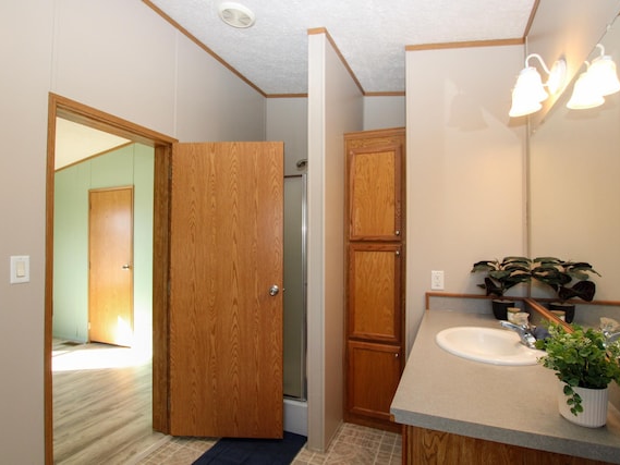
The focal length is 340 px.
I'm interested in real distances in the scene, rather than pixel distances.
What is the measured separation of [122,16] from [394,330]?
7.90 ft

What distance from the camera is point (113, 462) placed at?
1.88 m

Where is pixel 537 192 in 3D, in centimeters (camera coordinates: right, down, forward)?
(119, -21, 177)

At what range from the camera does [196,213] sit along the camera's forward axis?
215 cm

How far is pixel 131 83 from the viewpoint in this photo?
178 centimetres

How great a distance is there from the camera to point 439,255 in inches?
83.2

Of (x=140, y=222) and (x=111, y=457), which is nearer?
(x=111, y=457)

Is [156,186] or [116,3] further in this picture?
[156,186]

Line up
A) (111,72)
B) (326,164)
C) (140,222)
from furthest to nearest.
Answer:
1. (140,222)
2. (326,164)
3. (111,72)

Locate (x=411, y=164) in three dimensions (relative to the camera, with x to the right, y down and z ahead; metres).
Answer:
(0.65, -0.43, 2.17)

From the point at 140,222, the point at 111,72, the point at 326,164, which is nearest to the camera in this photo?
the point at 111,72

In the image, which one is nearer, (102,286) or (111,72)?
(111,72)

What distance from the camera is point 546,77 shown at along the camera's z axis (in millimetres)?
1731

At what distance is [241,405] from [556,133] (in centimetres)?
225

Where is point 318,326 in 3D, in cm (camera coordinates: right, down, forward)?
(5, 57, 206)

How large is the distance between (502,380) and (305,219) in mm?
1610

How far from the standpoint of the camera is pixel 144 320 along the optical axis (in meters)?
3.84

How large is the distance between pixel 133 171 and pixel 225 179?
2.44 m

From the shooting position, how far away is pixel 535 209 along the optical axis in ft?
5.92

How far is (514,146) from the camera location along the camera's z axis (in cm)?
201

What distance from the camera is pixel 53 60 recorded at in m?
1.43

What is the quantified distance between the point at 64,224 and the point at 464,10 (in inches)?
195

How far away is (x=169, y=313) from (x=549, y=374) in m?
1.99
